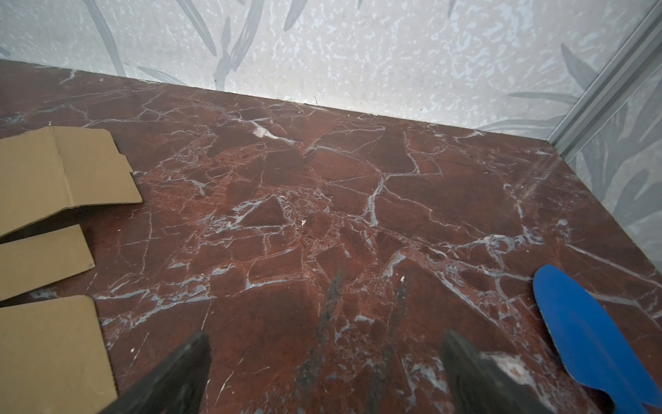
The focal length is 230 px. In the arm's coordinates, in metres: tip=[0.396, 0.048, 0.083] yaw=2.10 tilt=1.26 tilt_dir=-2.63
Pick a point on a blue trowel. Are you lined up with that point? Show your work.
Blue trowel: pixel (587, 329)
Where the gripper would land, going straight down: (313, 384)
Offset right in the picture: about 0.206 m
Offset up in the picture: about 0.031 m
Picture right, in the arm's axes = (cos(yaw), sin(yaw)) = (cos(2.10), sin(2.10)) = (-0.505, 0.863)
Picture up, in the arm's axes = (-sin(yaw), cos(yaw)) = (-0.863, -0.505)
Move = offset right * picture right + offset up * picture up = 0.206 * (-0.505, 0.863) + 0.031 * (-0.863, -0.505) = (-0.131, 0.162) m
New position = tip + move = (0.396, 0.048) + (-0.131, 0.162) = (0.265, 0.210) m
Length of the move = sqrt((-0.131)^2 + 0.162^2) = 0.208 m
Lined up (within 0.02 m)? 0.208 >= 0.02, so no
